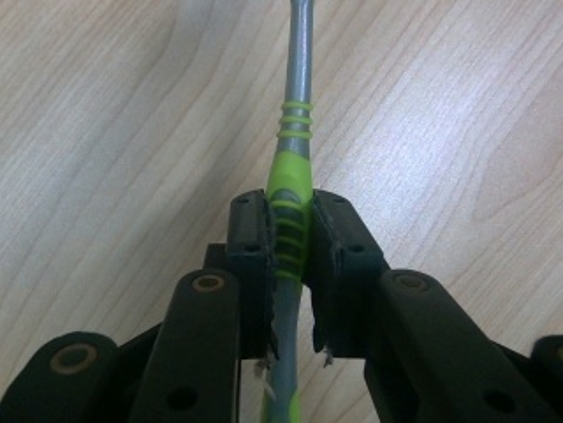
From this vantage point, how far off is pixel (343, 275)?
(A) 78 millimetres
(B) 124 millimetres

A

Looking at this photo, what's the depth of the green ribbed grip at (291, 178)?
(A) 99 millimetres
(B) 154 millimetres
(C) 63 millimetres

A

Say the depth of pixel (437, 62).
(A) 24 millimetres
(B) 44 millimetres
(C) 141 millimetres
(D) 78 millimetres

C

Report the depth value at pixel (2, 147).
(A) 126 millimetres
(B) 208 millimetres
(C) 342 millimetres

A

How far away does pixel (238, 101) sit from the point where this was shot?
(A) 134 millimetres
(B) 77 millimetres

A

